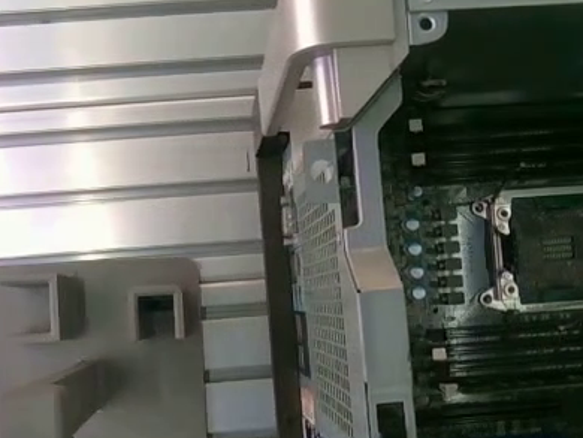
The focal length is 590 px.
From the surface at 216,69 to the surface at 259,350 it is 183 millimetres.
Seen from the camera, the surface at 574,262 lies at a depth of 383 millimetres.
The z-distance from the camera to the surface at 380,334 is 209 millimetres.
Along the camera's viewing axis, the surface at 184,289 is 364 millimetres out.
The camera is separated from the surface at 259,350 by 370 millimetres.
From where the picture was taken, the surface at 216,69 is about 391 millimetres away.
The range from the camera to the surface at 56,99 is 374 millimetres.
